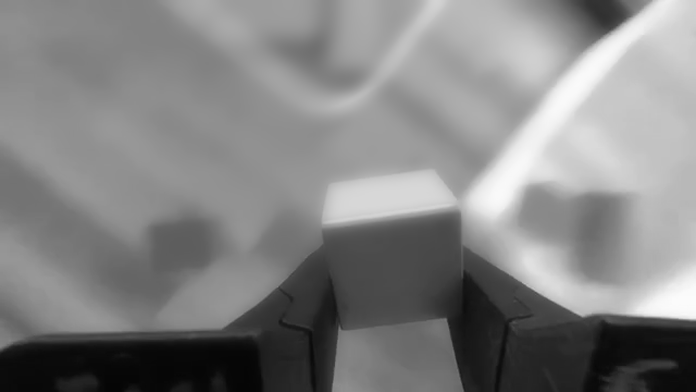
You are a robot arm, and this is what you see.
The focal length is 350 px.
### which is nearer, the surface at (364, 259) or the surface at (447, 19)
The surface at (364, 259)

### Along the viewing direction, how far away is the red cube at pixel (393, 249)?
78 mm

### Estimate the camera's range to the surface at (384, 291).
82 mm

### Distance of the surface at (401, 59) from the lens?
242 mm

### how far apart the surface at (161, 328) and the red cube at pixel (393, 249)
210 mm

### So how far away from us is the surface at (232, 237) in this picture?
230 mm

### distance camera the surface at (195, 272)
227 mm

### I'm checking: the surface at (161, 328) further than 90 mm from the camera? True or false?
True

